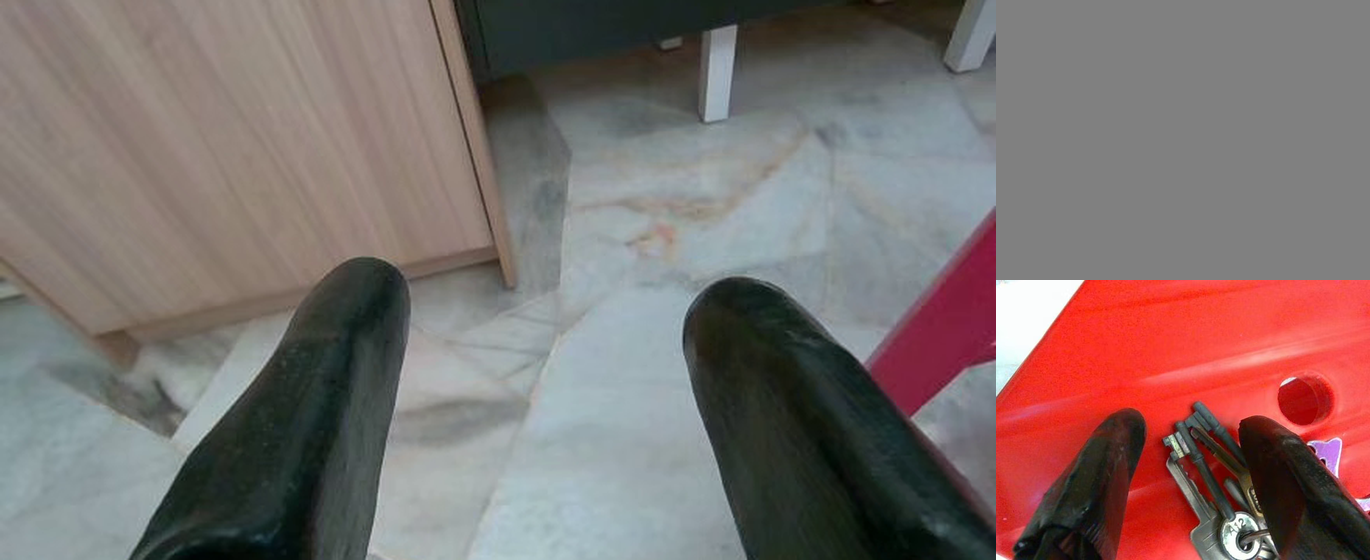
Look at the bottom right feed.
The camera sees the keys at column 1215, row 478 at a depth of 109 millimetres.
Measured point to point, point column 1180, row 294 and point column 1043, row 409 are 89 millimetres apart.
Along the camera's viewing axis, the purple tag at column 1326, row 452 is 120 millimetres out.
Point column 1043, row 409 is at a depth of 105 millimetres.
